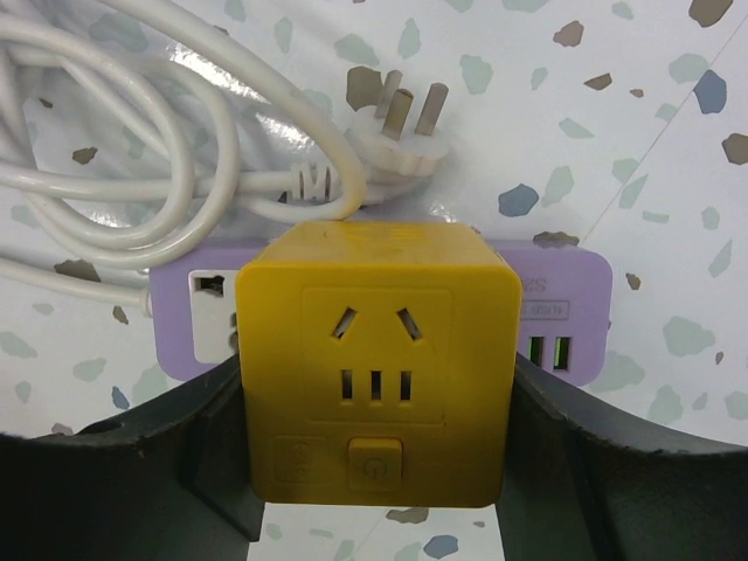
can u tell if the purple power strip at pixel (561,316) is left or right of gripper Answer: right
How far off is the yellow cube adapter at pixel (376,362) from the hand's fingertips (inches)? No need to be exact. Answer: 2
